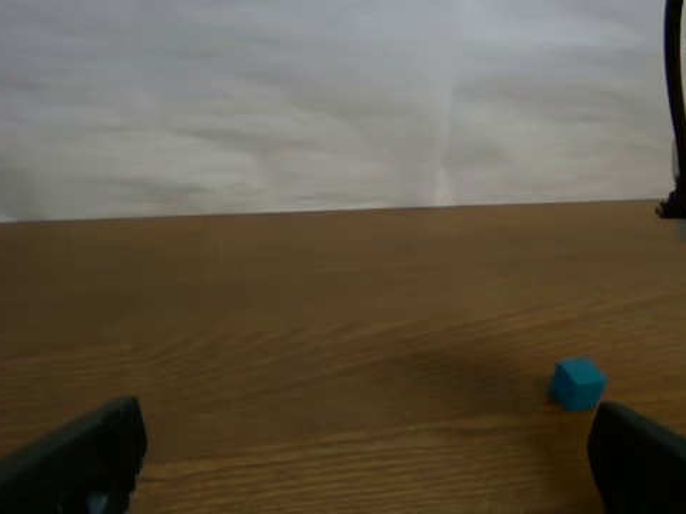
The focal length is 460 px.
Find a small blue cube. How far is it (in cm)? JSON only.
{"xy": [576, 384], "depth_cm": 33.4}
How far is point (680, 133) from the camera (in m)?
0.212
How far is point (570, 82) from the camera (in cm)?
63.8
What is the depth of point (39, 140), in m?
0.538
